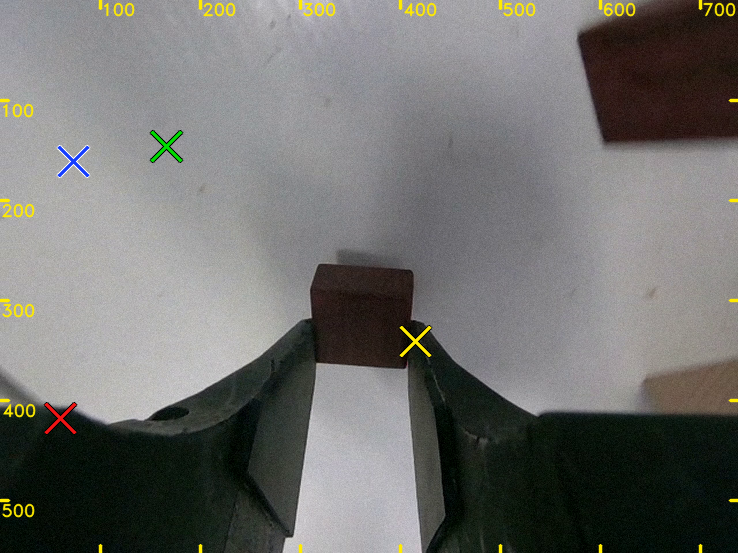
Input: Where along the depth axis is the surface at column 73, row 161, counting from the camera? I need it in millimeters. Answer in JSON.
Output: {"estimate_mm": 143}
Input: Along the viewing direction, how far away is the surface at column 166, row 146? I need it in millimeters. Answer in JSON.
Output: {"estimate_mm": 134}
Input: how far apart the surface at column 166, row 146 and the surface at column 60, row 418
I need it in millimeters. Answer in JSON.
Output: {"estimate_mm": 117}
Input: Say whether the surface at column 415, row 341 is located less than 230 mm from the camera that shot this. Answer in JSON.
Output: {"estimate": true}
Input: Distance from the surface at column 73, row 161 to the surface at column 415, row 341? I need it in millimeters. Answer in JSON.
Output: {"estimate_mm": 122}
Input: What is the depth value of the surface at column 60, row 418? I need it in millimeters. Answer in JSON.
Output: {"estimate_mm": 36}
